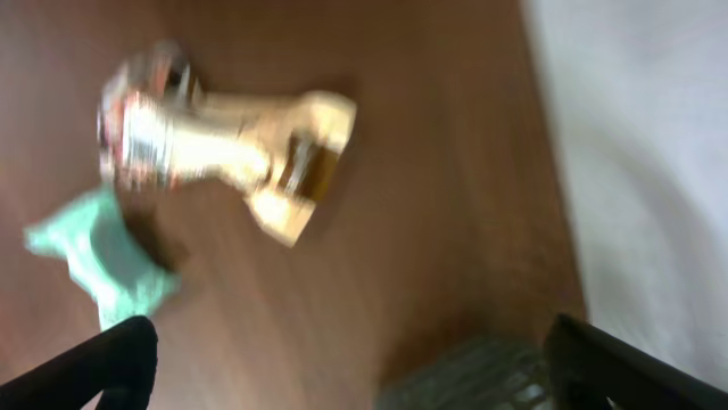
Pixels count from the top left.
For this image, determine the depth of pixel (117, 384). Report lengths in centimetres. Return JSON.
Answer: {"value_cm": 7.2}
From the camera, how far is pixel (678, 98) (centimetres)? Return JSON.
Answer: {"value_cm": 35.1}
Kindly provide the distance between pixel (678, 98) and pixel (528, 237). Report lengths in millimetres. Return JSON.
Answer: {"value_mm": 225}
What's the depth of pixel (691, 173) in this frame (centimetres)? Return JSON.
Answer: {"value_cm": 36.3}
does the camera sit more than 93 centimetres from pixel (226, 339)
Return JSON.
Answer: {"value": false}
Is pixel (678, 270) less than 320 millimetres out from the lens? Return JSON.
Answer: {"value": false}
